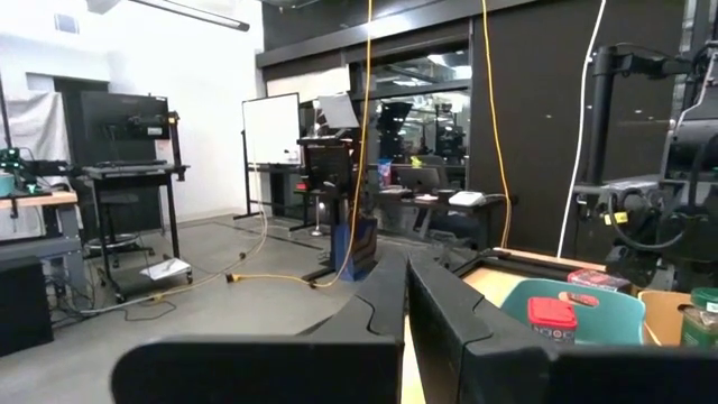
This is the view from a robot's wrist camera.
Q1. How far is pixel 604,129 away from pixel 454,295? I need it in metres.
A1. 1.253 m

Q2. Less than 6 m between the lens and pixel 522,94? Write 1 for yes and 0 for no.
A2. 1

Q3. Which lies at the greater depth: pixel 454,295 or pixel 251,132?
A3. Pixel 251,132

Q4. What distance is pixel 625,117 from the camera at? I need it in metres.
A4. 2.451 m

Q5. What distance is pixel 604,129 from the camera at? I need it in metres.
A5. 1.080 m

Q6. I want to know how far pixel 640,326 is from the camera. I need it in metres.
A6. 0.443 m

